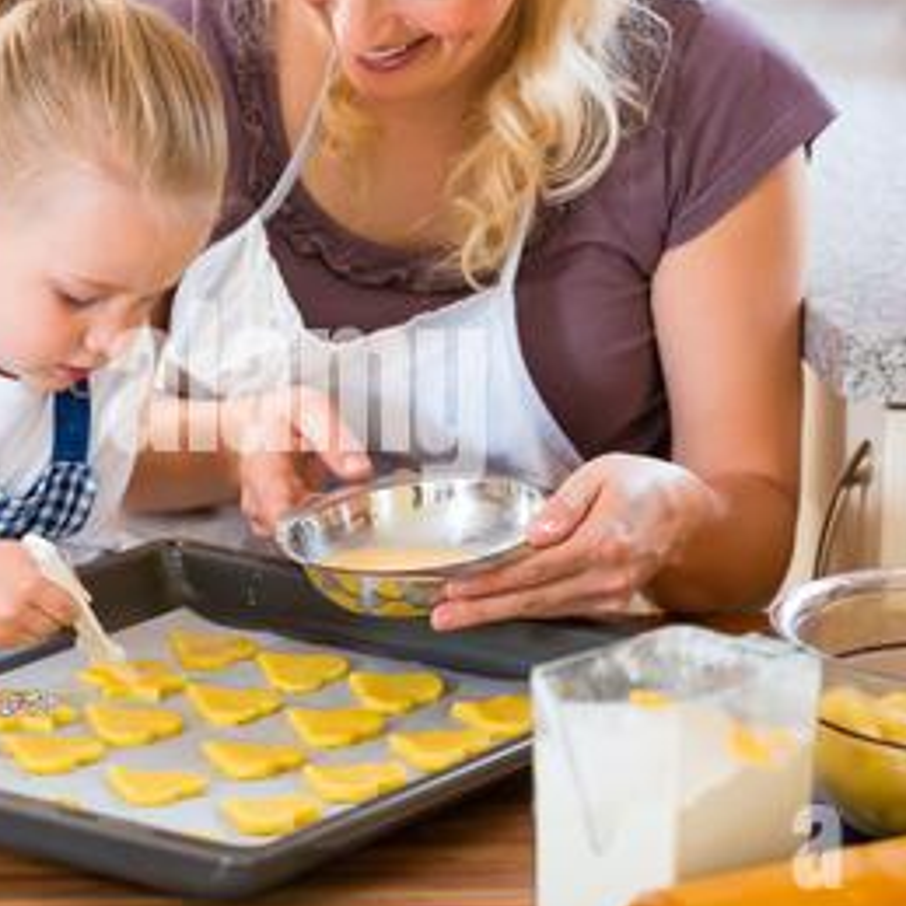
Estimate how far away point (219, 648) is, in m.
2.368
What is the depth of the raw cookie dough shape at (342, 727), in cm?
224.5
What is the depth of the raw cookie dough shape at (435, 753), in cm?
222.1
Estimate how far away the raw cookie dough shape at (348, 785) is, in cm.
216.5
